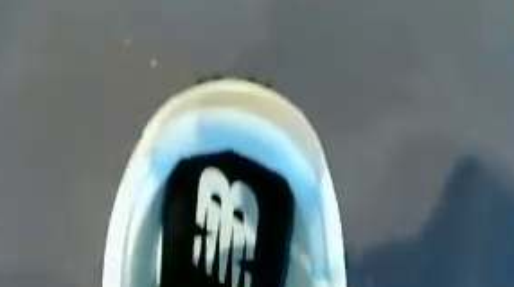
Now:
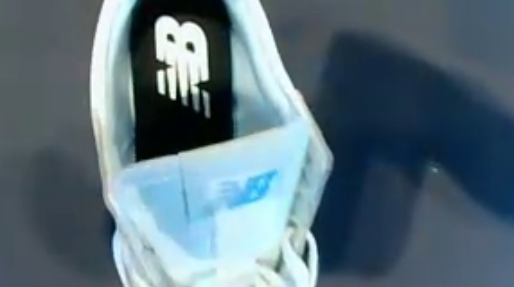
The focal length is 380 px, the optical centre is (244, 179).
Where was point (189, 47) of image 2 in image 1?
[237, 215]
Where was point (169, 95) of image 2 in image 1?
[204, 268]
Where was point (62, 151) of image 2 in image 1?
[77, 277]
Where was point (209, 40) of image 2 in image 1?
[262, 214]
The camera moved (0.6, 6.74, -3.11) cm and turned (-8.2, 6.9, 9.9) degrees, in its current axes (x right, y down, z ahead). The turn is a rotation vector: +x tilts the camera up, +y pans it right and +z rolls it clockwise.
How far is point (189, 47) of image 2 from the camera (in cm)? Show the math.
In image 1: (237, 215)
Lens distortion: too large to triangulate
Estimated depth ≈ 20.1 cm
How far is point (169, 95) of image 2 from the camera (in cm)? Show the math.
In image 1: (204, 268)
Lens distortion: small
Corrected for the turn = (204, 268) rotated by (8.2, -6.9, -9.9) degrees = (170, 223)
Parallax in y = 223 - 95 = 128 px
Pixels from centre = 223 - 179 = 44 px
Depth = (focal length × move down - pixels from centre × move ahead) / parallax = (380 × 6.74 - 44 × (-3.11)) / 128 = (2561.2 - (-136.84)) / 128 = 2698.04 / 128 = 21.1 cm
